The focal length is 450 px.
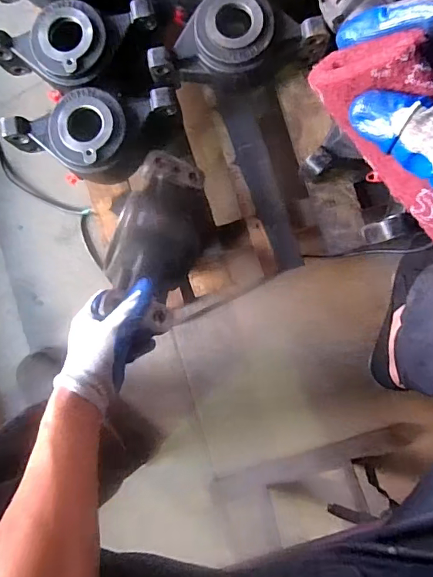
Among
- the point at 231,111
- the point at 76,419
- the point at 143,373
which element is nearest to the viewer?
the point at 76,419

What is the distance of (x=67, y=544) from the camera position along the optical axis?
1.172 ft

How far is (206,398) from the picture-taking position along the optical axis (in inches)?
29.98

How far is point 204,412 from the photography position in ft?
2.499

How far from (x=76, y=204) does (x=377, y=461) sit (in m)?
0.637

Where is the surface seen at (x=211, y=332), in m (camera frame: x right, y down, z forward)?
(-0.008, 0.071, 0.760)

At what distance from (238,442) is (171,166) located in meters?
0.453

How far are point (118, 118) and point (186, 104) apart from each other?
17.9 cm

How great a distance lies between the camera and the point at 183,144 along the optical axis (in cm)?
66.1

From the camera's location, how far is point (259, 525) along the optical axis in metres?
0.733

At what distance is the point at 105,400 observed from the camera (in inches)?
18.52

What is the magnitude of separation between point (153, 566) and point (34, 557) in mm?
142

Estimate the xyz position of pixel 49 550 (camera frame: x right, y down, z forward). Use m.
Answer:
(-0.121, 0.189, 0.346)

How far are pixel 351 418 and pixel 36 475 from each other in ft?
1.676

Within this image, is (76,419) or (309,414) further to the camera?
(309,414)

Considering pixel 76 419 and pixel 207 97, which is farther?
pixel 207 97

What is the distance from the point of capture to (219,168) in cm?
73.1

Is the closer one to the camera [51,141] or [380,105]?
[380,105]

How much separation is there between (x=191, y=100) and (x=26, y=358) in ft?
1.642

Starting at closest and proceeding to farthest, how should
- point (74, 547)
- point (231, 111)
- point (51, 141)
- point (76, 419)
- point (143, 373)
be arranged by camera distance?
1. point (74, 547)
2. point (76, 419)
3. point (51, 141)
4. point (231, 111)
5. point (143, 373)

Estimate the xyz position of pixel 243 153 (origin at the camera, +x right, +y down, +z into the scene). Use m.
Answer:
(0.038, -0.190, 0.625)

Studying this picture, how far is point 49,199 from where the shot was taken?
0.772m

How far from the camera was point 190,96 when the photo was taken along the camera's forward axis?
0.695 metres
